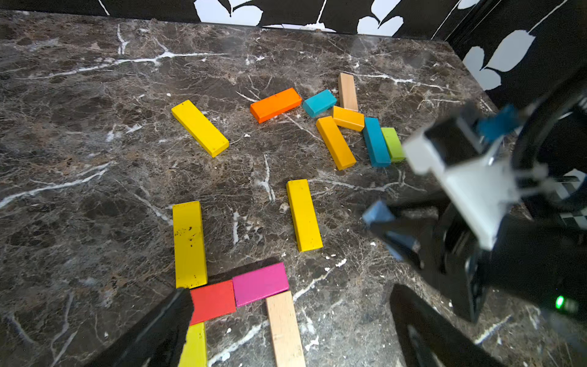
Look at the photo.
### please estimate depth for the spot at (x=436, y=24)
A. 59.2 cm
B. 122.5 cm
A. 59.2 cm

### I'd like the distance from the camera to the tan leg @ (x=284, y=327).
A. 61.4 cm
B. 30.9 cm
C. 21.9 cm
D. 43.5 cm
C. 21.9 cm

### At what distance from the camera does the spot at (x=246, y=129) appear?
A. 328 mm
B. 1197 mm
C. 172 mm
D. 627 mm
A. 328 mm

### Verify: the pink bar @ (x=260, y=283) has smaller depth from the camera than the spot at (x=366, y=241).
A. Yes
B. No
A. Yes

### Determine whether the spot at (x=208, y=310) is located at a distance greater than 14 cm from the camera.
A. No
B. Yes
B. Yes

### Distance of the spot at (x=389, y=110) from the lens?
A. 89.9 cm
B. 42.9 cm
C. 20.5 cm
B. 42.9 cm

